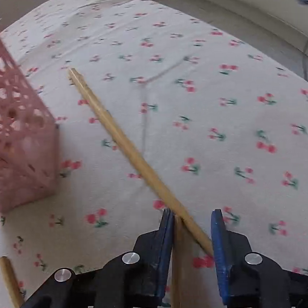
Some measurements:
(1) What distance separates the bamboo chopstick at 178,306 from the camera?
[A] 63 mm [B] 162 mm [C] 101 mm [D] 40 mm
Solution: [C] 101 mm
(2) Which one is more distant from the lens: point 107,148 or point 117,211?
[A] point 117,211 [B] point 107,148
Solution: [B] point 107,148
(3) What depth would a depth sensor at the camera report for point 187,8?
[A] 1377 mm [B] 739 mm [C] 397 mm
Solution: [B] 739 mm
